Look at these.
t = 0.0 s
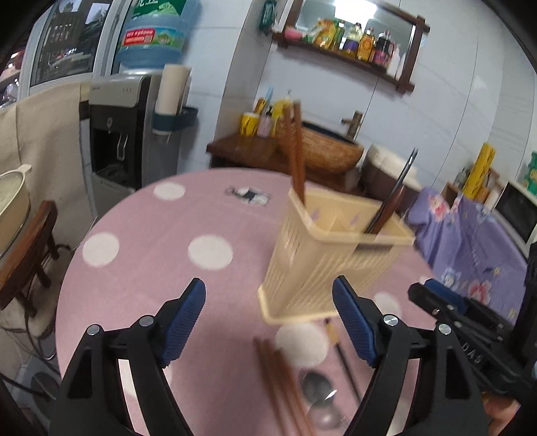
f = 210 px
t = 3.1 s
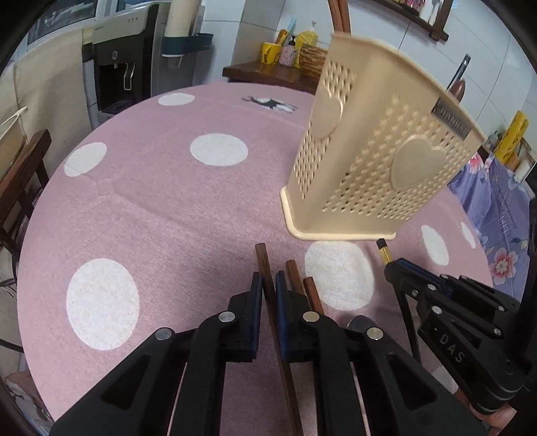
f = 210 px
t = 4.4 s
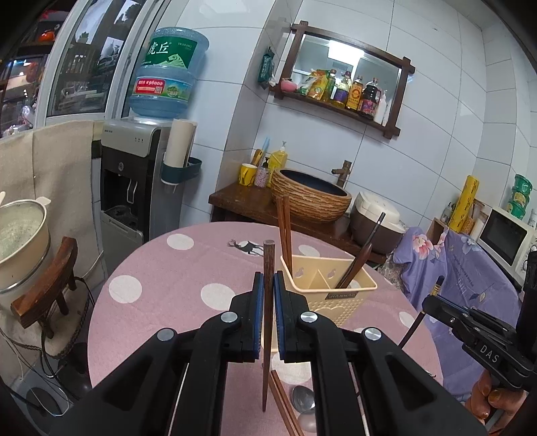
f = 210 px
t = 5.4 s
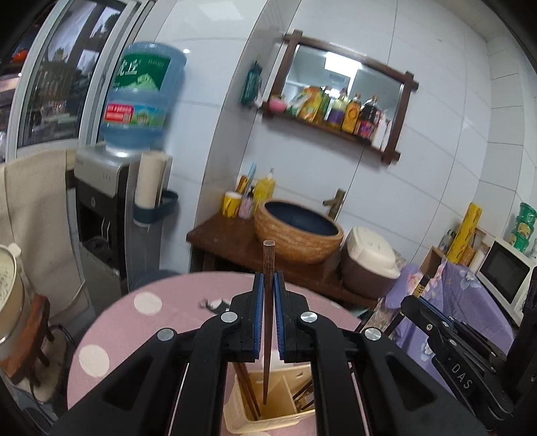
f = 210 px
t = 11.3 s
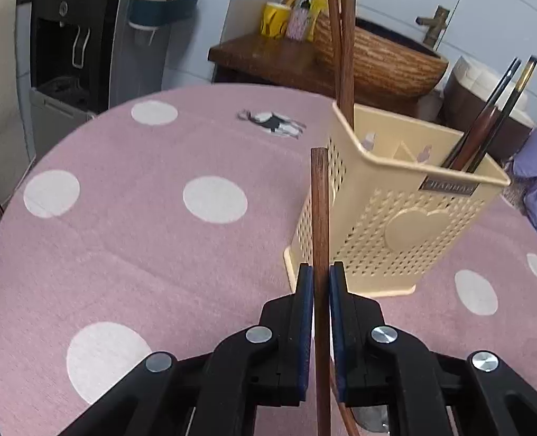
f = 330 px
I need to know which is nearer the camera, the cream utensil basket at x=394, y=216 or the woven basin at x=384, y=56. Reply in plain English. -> Depth-wise, of the cream utensil basket at x=394, y=216 and the woven basin at x=384, y=56, the nearer is the cream utensil basket.
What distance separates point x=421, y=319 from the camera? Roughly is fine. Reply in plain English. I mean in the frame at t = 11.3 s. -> Point x=421, y=319 appears at a camera distance of 28 cm.
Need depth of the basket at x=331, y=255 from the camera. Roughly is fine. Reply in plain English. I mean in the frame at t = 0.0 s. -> Measured from the camera, the basket at x=331, y=255 is 16 cm away.
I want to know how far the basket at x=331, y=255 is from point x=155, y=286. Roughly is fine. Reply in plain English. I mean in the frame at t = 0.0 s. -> Between the basket at x=331, y=255 and point x=155, y=286, the distance is 22 cm.
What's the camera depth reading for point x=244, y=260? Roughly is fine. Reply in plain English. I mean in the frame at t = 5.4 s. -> From where the picture was taken, point x=244, y=260 is about 72 cm away.
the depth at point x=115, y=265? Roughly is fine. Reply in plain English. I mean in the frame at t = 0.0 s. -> Point x=115, y=265 has a depth from the camera of 23 cm.
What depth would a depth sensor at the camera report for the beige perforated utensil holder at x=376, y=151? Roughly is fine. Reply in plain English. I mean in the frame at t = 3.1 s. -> The camera sees the beige perforated utensil holder at x=376, y=151 at a depth of 10 cm.
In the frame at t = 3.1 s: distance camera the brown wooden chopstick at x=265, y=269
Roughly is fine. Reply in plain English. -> Looking through the camera, the brown wooden chopstick at x=265, y=269 is about 14 cm away.
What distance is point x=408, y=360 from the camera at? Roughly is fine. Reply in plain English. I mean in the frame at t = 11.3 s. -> The z-distance from the camera to point x=408, y=360 is 7 cm.
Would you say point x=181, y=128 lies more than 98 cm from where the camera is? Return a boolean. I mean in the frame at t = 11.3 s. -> False
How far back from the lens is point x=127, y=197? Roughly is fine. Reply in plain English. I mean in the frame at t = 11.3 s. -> The estimated depth of point x=127, y=197 from the camera is 31 cm.
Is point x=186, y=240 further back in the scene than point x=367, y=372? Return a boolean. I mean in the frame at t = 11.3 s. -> True
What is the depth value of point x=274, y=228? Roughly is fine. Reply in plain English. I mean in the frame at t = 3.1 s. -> Point x=274, y=228 appears at a camera distance of 17 cm.
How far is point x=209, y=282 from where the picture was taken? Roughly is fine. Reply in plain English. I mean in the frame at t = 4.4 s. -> From the lens, point x=209, y=282 is about 39 cm away.
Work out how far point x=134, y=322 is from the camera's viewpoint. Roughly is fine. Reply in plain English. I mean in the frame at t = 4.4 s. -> The distance between the lens and point x=134, y=322 is 25 cm.
